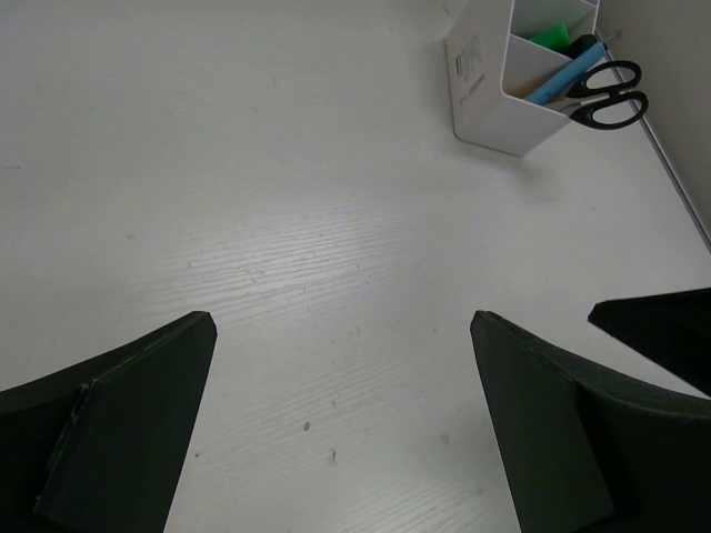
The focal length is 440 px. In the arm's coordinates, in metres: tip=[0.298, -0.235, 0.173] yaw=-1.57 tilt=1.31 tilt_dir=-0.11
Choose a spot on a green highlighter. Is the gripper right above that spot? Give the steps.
Green highlighter: at (553, 39)
Going straight down, the gripper lands at: (258, 386)
Offset right in the image ≈ 0.227 m
Offset up in the image ≈ 0.310 m
Image right, in the arm's axes = (cos(yaw), sin(yaw)) = (cos(-1.57), sin(-1.57)) = (0.001, -1.000)
Image up, in the arm's axes = (-sin(yaw), cos(yaw)) = (1.000, 0.001)
Move = offset right * image right + offset up * image up = 0.227 * (0.001, -1.000) + 0.310 * (1.000, 0.001) = (0.310, -0.227) m
Goal = tip + move = (0.298, -0.235) + (0.310, -0.227) = (0.608, -0.462) m
Distance to move = sqrt(0.310^2 + (-0.227)^2) = 0.384 m
Lined up (within 0.02 m)? 0.384 >= 0.02, so no
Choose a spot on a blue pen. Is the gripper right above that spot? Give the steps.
Blue pen: at (571, 72)
Going straight down, the gripper lands at: (258, 386)
Offset right in the image ≈ 0.245 m
Offset up in the image ≈ 0.279 m
Image right, in the arm's axes = (cos(yaw), sin(yaw)) = (cos(-1.57), sin(-1.57)) = (0.001, -1.000)
Image up, in the arm's axes = (-sin(yaw), cos(yaw)) = (1.000, 0.001)
Move = offset right * image right + offset up * image up = 0.245 * (0.001, -1.000) + 0.279 * (1.000, 0.001) = (0.279, -0.245) m
Goal = tip + move = (0.298, -0.235) + (0.279, -0.245) = (0.577, -0.480) m
Distance to move = sqrt(0.279^2 + (-0.245)^2) = 0.371 m
Lined up (within 0.02 m)? 0.371 >= 0.02, so no
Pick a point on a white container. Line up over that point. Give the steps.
White container: at (497, 67)
Going straight down, the gripper lands at: (258, 386)
Offset right in the image ≈ 0.171 m
Offset up in the image ≈ 0.270 m
Image right, in the arm's axes = (cos(yaw), sin(yaw)) = (cos(-1.57), sin(-1.57)) = (0.001, -1.000)
Image up, in the arm's axes = (-sin(yaw), cos(yaw)) = (1.000, 0.001)
Move = offset right * image right + offset up * image up = 0.171 * (0.001, -1.000) + 0.270 * (1.000, 0.001) = (0.270, -0.171) m
Goal = tip + move = (0.298, -0.235) + (0.270, -0.171) = (0.568, -0.406) m
Distance to move = sqrt(0.270^2 + (-0.171)^2) = 0.320 m
Lined up to begin with (within 0.02 m)? 0.320 >= 0.02, so no
